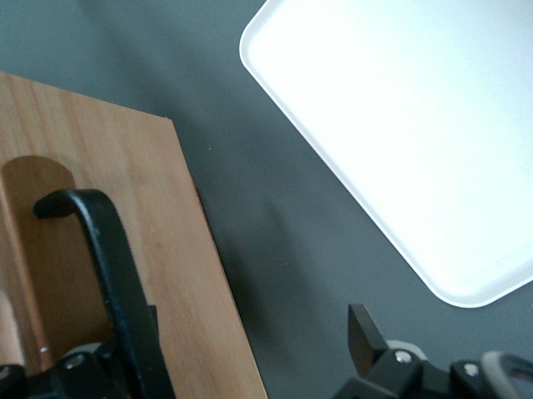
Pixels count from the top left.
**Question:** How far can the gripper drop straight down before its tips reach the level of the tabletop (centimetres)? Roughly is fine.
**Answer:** The tips are 22 centimetres up.

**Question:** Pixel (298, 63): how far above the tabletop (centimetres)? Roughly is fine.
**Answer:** Its height is 0 centimetres.

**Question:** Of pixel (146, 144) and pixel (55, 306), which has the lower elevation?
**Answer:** Pixel (146, 144) is lower.

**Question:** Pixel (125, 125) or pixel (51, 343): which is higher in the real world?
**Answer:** It's pixel (51, 343).

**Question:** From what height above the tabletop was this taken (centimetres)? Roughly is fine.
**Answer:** The camera is at 35 centimetres.

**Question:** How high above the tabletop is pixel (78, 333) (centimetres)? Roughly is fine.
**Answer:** It's 26 centimetres up.

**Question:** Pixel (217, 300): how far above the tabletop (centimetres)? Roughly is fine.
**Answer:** Its height is 16 centimetres.

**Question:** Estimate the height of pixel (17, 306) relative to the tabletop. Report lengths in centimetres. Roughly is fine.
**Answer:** It's 28 centimetres up.

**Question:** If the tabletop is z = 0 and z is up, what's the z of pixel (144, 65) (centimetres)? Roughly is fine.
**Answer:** It's 0 centimetres up.

